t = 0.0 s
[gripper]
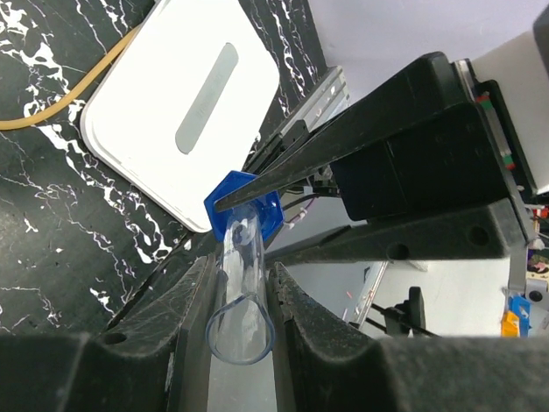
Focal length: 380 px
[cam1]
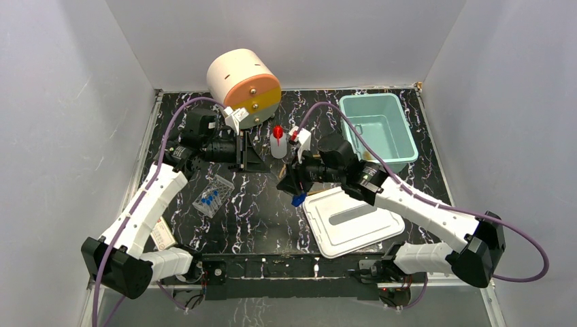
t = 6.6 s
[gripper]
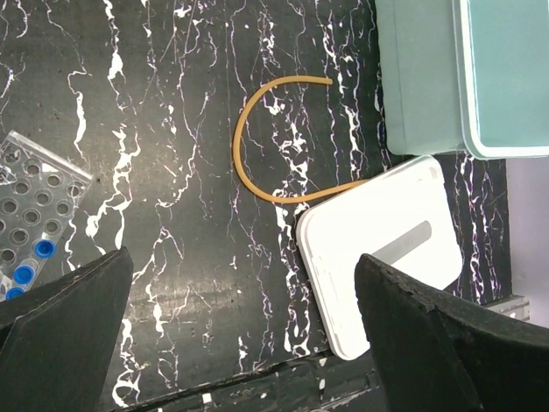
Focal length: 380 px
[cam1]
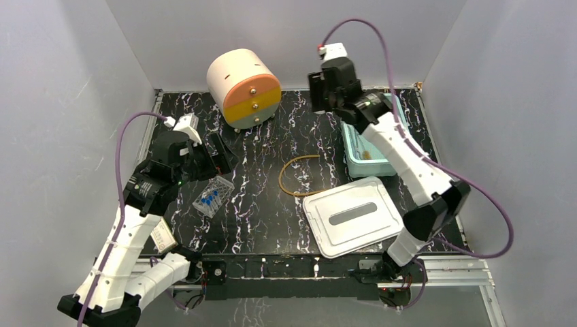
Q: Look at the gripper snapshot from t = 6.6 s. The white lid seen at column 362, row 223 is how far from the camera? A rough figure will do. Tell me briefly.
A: 0.53 m.
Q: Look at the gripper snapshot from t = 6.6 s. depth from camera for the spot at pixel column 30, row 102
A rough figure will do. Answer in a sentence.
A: The spot at pixel column 30, row 102 sits about 0.33 m away.
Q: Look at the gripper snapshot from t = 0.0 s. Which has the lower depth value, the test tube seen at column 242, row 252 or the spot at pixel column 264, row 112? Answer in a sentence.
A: That's the test tube seen at column 242, row 252.
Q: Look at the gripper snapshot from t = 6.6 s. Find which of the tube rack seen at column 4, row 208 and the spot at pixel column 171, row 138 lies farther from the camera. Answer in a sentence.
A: It's the spot at pixel column 171, row 138.
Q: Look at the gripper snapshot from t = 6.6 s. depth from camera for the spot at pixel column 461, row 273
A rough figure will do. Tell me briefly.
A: Close to 0.67 m.
